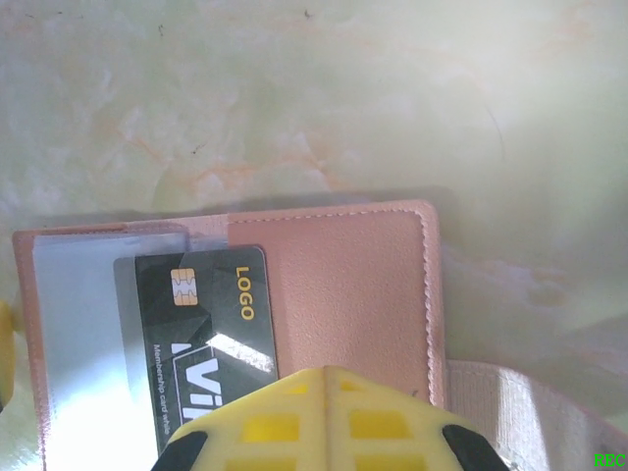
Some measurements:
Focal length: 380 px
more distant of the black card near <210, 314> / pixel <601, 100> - The black card near <210, 314>.
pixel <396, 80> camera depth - 10.0 cm.
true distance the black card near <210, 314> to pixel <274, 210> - 3.8 cm.
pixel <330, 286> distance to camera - 10.6 cm.
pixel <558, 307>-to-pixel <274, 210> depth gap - 2.6 cm.
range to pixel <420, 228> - 9.7 cm.
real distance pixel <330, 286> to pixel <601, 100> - 7.7 cm.
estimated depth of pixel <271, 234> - 11.2 cm.
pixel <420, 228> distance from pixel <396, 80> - 3.9 cm.
